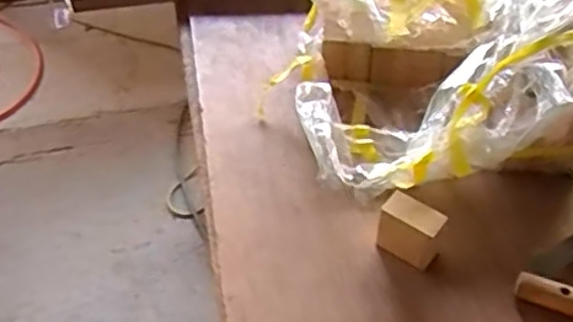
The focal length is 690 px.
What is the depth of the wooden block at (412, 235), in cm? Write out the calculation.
Endpoints: (380, 213), (438, 246)
Actual span: about 6.7 cm
Apparent span = sqrt((438 - 380)^2 + (246 - 213)^2) = 67 px
Distance from the camera = focal length * actual span / apparent span = 690 * 6.7 / 67 = 69.0 cm
